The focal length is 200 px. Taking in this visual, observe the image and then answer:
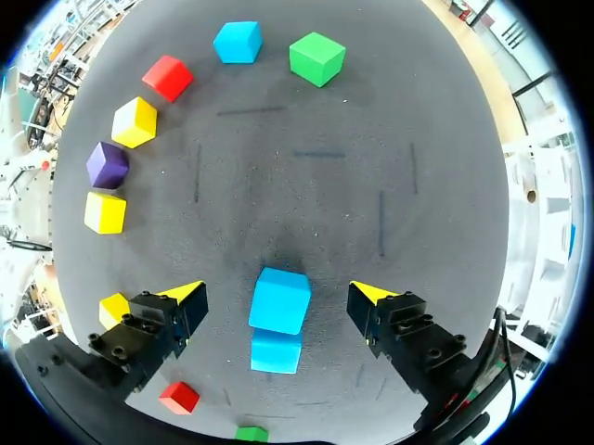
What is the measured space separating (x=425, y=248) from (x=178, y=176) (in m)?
0.197

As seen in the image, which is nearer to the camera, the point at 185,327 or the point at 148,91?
the point at 185,327

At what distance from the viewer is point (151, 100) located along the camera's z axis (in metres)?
0.133

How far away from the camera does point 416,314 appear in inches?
2.41

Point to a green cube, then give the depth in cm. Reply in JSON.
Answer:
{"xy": [317, 58], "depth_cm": 9.9}

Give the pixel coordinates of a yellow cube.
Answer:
[113,305]

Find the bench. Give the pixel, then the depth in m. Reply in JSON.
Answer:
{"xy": [371, 139], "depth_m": 0.124}

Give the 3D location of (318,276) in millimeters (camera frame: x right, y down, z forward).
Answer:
(23, 41, 126)

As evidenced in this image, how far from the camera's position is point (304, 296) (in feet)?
0.317

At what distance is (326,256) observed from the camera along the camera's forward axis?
12.6cm

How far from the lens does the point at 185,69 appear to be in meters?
0.114

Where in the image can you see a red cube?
[178, 397]

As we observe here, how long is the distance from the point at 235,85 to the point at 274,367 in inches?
8.14

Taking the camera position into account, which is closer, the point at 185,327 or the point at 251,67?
the point at 185,327

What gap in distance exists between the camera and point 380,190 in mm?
124

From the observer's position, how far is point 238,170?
0.129m

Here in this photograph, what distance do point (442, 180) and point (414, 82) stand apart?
9.7 centimetres

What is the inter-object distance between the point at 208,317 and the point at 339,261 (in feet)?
0.352

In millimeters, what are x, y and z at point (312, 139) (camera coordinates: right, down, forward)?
(19, -52, 126)

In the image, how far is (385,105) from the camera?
0.123 meters
